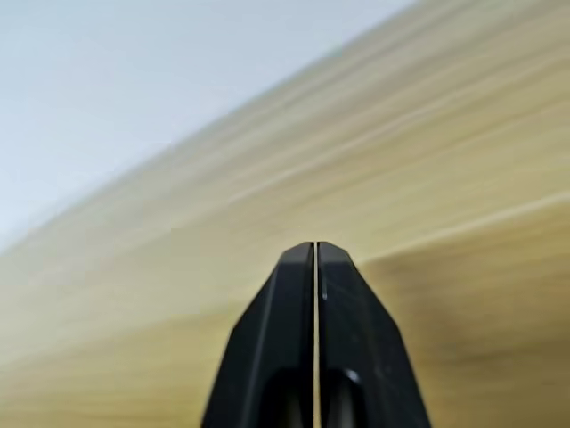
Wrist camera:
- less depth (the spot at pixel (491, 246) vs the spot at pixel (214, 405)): The spot at pixel (214, 405)
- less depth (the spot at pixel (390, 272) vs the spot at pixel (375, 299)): The spot at pixel (375, 299)
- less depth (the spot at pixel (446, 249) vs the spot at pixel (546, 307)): The spot at pixel (546, 307)
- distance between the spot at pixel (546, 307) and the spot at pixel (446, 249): 0.032m
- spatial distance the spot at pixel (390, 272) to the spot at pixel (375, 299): 0.038m
